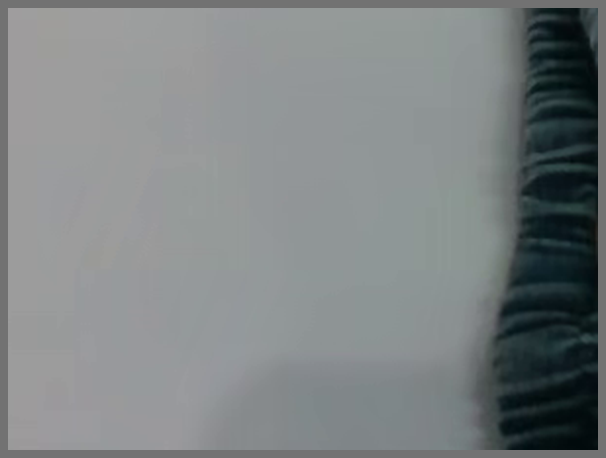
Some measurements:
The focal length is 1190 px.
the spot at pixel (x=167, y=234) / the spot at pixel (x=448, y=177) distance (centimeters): 6.5
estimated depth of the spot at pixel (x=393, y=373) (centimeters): 24.8
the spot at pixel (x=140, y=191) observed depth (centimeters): 26.9
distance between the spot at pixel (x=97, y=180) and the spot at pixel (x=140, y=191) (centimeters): 1.0
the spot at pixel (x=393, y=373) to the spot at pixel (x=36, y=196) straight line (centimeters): 8.8
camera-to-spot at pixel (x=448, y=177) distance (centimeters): 27.2
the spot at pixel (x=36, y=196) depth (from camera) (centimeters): 26.8
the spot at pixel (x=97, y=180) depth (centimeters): 27.0
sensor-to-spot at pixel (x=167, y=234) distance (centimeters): 26.4
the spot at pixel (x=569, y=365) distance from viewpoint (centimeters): 24.3
